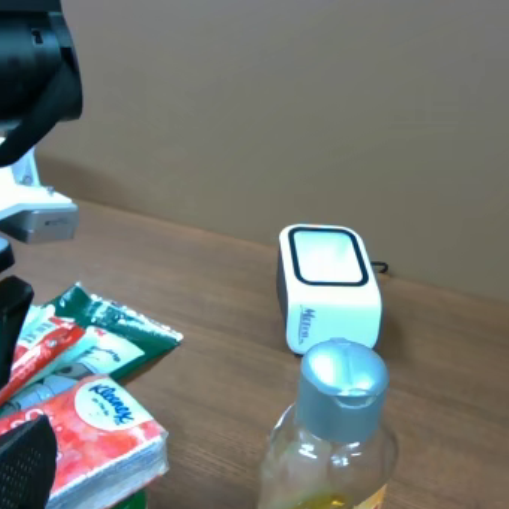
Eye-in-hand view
Prompt: does moving the white box-shaped barcode scanner to the red-and-white packet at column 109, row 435 mean bringing it closer to the camera or farther from the camera?
Response: closer

Prompt: To place the red-and-white packet at the silver cap at column 345, row 378, which direction across the image would it travel, left or right?
Response: right

Prompt: Is the white box-shaped barcode scanner positioned on the right or on the left of the red-and-white packet, as seen in the image?
Response: right

Prompt: Is the silver cap at column 345, row 378 narrow enough to fit between gripper fingers that open to 40 millimetres?
Response: yes

Prompt: If the gripper picked up the silver cap at column 345, row 378, would it bring it closer to the camera or farther from the camera to place it at the white box-shaped barcode scanner?
Response: farther

Prompt: Which way, up or down in the image, would the white box-shaped barcode scanner have to slide to end up at the silver cap at column 345, row 378?
Response: down

Prompt: With the red-and-white packet as the fixed target, is the white box-shaped barcode scanner moved down or up in the image?
Response: down

